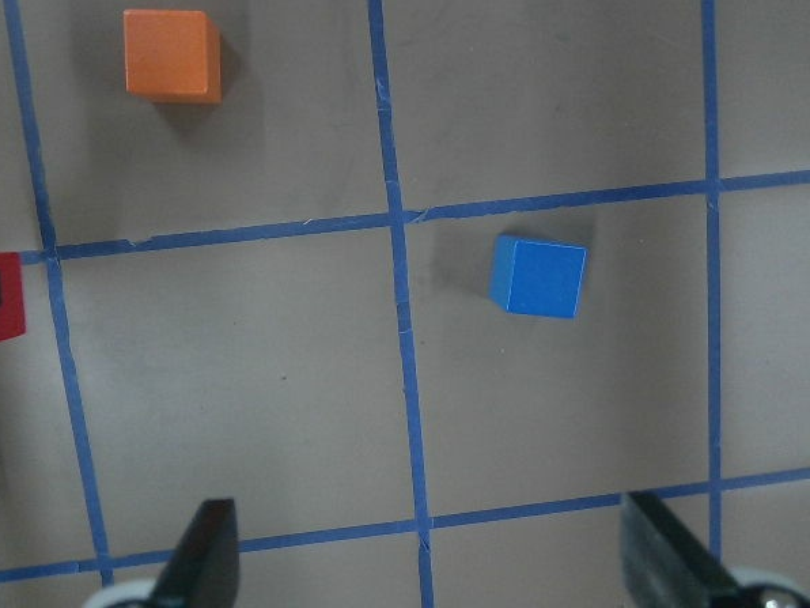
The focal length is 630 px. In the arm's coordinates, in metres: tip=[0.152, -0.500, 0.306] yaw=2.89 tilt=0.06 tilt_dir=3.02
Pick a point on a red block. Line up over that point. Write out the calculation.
Red block: pixel (4, 321)
Going straight down, the gripper lands at: (372, 324)
Offset right in the picture ~ -0.208 m
Offset up in the picture ~ 0.024 m
Picture right, in the arm's axes = (cos(yaw), sin(yaw)) = (cos(2.89), sin(2.89)) = (-0.969, 0.249)
Picture up, in the arm's axes = (-sin(yaw), cos(yaw)) = (-0.249, -0.969)
Move = offset right * picture right + offset up * picture up = -0.208 * (-0.969, 0.249) + 0.024 * (-0.249, -0.969) = (0.196, -0.075) m
New position = tip + move = (0.152, -0.500) + (0.196, -0.075) = (0.348, -0.575) m
Distance to move = sqrt(0.196**2 + (-0.075)**2) = 0.210 m
Lined up to begin with (within 0.02 m)? 0.210 >= 0.02, so no
